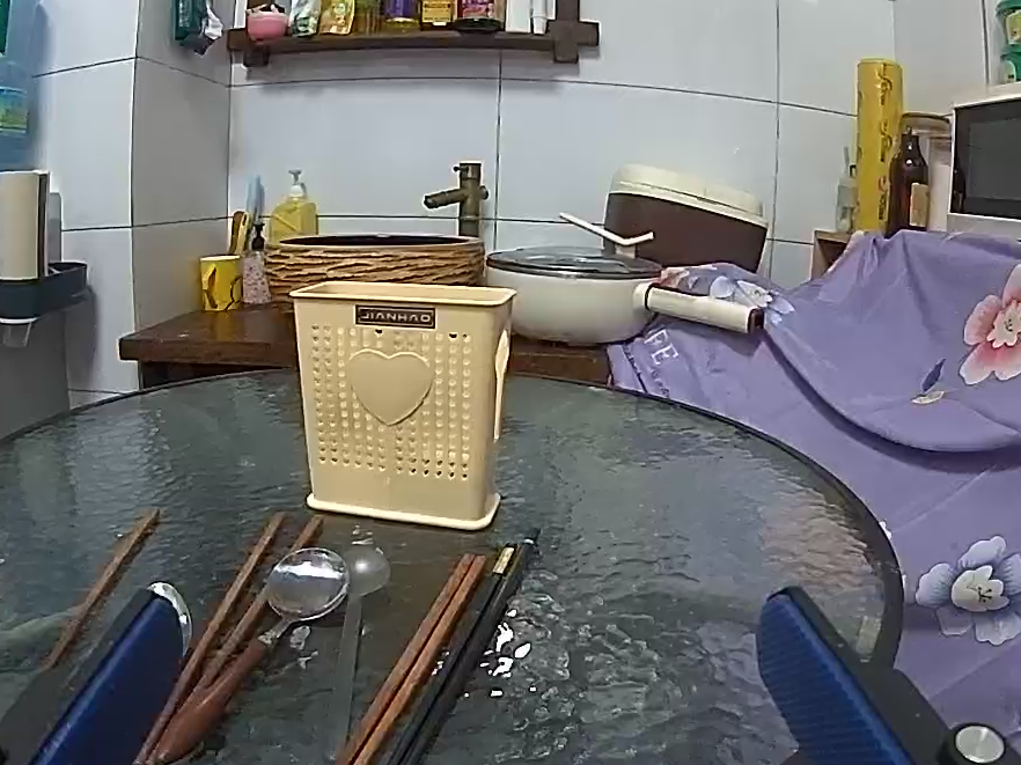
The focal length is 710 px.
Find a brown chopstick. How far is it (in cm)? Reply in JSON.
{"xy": [133, 539], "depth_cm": 43.6}
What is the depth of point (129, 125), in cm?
108.7
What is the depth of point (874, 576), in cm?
40.8
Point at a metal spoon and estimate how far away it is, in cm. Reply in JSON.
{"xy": [365, 560], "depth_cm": 40.8}
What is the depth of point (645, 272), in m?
1.08
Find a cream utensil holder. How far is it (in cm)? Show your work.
Location: (397, 367)
Endpoints: (302, 397), (500, 410)
Span in pixels = √((500 − 302)² + (410 − 397)²) = 198 px
Physical span ≈ 13.8 cm
Distance from the camera = focal length × physical span / span in pixels = 710 × 13.8 / 198 = 49.5 cm
